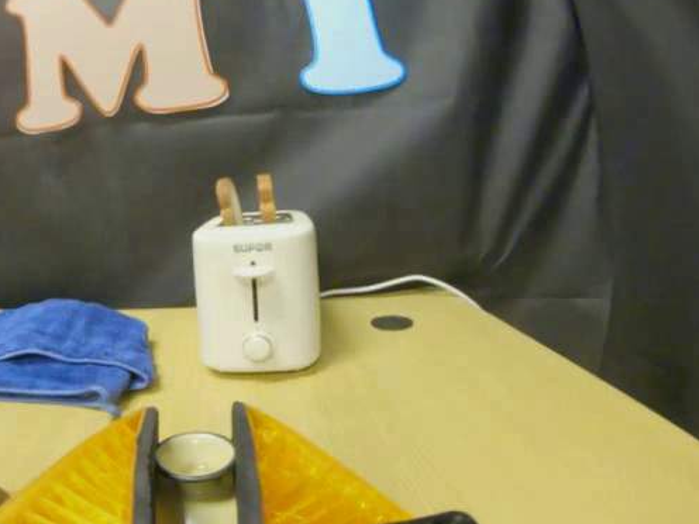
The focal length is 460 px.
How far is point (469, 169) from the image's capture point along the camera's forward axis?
68.5 cm

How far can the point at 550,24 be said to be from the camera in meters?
0.609

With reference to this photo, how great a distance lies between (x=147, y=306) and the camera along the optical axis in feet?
2.523

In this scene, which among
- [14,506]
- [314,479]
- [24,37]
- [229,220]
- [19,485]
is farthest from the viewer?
[24,37]

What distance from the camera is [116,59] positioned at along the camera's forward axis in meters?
0.629

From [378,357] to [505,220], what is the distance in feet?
1.121

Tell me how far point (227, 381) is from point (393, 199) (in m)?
0.405

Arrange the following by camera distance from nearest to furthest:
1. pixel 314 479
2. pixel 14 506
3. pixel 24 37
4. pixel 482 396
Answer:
1. pixel 14 506
2. pixel 314 479
3. pixel 482 396
4. pixel 24 37

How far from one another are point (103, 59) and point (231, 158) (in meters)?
0.309

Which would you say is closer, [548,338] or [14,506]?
[14,506]

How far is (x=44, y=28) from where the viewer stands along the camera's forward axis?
578 millimetres

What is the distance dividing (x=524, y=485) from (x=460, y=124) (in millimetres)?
564

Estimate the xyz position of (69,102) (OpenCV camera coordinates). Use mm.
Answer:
(-470, -321, 632)

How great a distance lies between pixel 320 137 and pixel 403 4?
301 millimetres

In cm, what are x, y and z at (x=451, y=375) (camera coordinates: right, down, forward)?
(11.7, 13.6, 47.2)

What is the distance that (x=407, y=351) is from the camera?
1.763 feet

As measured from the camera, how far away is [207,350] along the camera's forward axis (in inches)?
18.41

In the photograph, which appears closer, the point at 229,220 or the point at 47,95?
the point at 229,220

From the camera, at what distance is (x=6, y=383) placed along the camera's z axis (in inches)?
13.97

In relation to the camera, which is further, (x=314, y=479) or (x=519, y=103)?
(x=519, y=103)

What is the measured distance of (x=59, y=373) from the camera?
1.248 ft

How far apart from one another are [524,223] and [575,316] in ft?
0.753

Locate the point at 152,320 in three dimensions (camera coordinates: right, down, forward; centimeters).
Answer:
(-29.6, 10.7, 64.5)
